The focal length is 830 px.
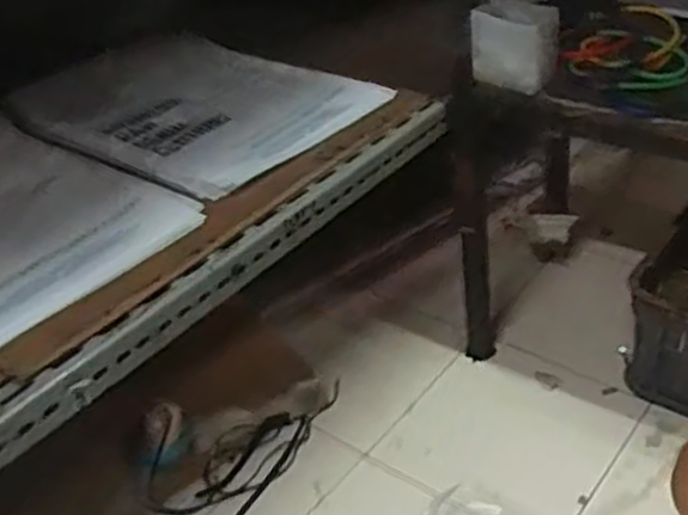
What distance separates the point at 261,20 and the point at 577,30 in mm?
703

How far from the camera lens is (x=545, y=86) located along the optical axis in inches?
38.48

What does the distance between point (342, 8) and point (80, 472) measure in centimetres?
98.7

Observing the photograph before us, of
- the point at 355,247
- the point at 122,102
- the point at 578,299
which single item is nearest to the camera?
the point at 122,102

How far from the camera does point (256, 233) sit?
2.875 ft

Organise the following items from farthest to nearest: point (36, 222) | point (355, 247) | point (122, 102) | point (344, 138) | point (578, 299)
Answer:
1. point (355, 247)
2. point (578, 299)
3. point (122, 102)
4. point (344, 138)
5. point (36, 222)

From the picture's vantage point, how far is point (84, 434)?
110.9 cm

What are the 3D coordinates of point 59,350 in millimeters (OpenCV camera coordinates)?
(-242, 80, 746)

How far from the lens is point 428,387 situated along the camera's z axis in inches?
48.81

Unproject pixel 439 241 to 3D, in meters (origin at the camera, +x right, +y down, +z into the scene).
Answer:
(0.175, -0.028, 1.503)

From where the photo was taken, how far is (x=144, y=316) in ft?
2.601

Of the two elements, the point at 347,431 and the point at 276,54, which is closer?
the point at 347,431

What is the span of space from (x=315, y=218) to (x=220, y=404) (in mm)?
426

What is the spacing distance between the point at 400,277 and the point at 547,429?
1.321 ft

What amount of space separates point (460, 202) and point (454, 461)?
1.184ft

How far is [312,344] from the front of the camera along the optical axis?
4.421 feet

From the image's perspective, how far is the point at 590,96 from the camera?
962 millimetres

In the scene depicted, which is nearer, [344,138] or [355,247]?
[344,138]

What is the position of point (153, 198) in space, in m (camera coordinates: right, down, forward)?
(-0.203, -0.064, 0.923)

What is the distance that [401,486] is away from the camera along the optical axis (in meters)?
1.104

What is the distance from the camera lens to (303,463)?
3.826ft

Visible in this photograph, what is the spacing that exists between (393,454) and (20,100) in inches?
26.74

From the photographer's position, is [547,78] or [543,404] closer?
[547,78]
